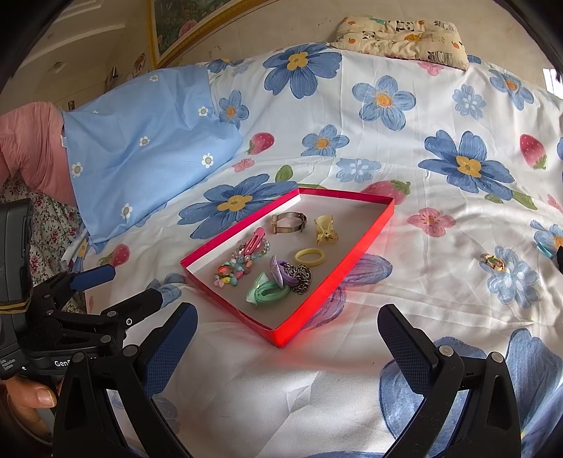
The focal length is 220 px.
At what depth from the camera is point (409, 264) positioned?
0.740 feet

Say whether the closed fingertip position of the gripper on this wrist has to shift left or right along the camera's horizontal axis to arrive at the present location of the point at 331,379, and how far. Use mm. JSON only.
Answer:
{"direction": "right", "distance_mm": 30}

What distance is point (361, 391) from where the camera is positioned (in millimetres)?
111

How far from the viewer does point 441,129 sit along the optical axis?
0.419 m

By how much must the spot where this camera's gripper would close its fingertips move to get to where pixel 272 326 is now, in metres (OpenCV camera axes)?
(-0.014, 0.046, 0.066)

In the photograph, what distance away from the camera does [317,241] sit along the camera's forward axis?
0.294m

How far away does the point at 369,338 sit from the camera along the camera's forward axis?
155 millimetres

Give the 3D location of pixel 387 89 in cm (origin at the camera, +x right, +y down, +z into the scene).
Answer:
(28.5, -42.3, 44.8)

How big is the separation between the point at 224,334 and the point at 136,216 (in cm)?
51.3

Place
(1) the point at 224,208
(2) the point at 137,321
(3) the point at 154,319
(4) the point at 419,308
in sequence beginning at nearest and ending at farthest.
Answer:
(2) the point at 137,321, (4) the point at 419,308, (3) the point at 154,319, (1) the point at 224,208

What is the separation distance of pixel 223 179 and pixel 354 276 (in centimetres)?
52.7

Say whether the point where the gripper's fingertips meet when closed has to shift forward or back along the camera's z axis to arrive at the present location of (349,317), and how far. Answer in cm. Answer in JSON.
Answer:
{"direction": "forward", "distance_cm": 5.2}

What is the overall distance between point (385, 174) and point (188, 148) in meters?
0.605

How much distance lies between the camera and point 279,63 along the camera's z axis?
54.5 centimetres

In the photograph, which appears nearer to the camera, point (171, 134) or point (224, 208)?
point (224, 208)

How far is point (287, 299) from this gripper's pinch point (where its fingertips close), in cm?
9.7

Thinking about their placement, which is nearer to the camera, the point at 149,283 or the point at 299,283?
the point at 299,283

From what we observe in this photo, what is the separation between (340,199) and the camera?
1.283 ft

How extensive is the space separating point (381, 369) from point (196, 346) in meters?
0.156

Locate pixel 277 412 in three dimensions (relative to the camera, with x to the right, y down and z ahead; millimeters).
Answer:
(-5, 115, 111)

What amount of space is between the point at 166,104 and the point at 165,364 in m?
0.966

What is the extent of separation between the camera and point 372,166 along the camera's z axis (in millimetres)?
476

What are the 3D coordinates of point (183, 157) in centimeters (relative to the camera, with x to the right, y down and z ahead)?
(-33.2, -26.9, 61.0)

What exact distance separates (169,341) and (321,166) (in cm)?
53.3

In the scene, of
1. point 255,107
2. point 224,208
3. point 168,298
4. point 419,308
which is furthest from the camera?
point 255,107

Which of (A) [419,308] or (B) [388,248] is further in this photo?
(B) [388,248]

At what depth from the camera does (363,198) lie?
0.360 m
